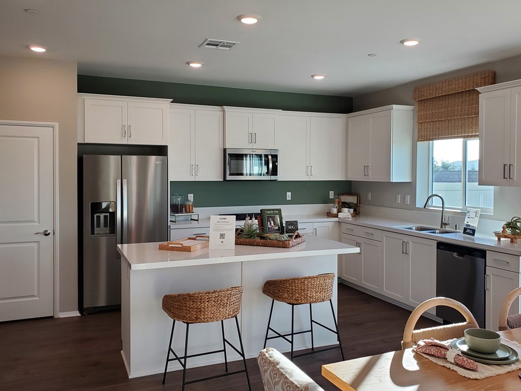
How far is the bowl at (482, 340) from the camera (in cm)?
202.5
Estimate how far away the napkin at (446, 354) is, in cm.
198.2
